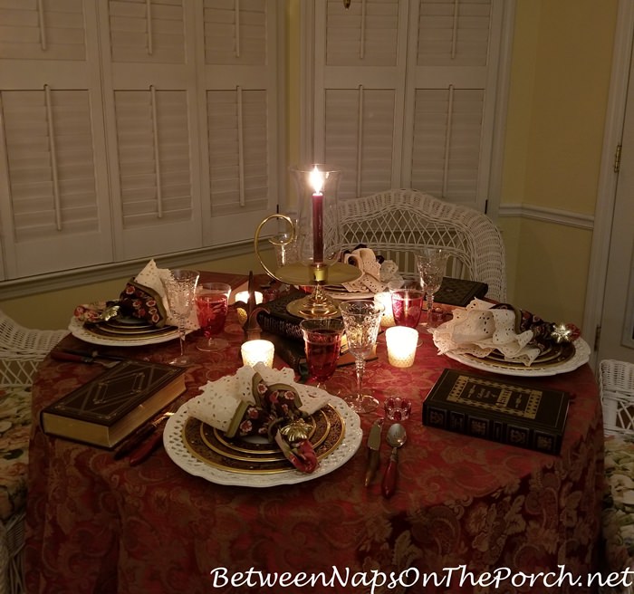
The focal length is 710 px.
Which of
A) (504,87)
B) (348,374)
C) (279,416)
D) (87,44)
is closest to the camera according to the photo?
(279,416)

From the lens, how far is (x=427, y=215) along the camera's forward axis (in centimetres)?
279

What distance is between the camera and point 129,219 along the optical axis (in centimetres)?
273

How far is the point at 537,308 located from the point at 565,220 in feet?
1.39

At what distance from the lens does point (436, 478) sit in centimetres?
115

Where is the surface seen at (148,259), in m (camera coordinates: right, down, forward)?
(-0.66, -0.15, 2.79)

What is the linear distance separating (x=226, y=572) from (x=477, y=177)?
7.85 ft

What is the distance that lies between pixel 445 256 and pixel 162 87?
57.5 inches

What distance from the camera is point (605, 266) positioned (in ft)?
9.50

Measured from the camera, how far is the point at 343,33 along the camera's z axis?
9.53 feet

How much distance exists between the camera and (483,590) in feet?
3.82

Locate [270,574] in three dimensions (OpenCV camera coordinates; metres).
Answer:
(-0.07, 0.43, 1.10)

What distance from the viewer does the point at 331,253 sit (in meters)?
1.70

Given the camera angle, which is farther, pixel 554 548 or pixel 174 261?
pixel 174 261

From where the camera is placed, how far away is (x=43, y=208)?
2.50 metres

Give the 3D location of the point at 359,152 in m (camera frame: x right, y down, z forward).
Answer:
(0.18, -0.62, 3.03)

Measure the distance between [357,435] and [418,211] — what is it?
172cm

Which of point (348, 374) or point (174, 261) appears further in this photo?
point (174, 261)

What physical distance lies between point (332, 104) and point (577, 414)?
198 centimetres

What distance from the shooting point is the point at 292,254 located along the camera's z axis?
196 centimetres

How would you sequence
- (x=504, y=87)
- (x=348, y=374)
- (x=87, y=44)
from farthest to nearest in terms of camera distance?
(x=504, y=87) > (x=87, y=44) > (x=348, y=374)

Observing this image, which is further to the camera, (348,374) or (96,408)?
(348,374)

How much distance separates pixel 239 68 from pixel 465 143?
40.1 inches
